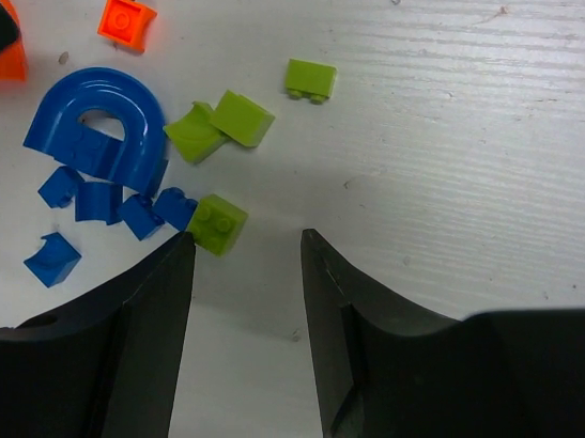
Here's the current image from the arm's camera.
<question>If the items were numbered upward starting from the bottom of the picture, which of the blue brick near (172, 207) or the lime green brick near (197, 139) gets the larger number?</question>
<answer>The lime green brick</answer>
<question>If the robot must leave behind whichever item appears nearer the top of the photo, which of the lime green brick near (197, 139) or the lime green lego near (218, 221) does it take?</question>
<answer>The lime green lego</answer>
